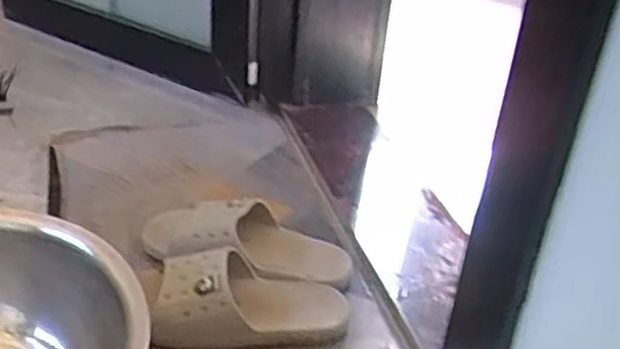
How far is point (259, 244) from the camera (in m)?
0.841
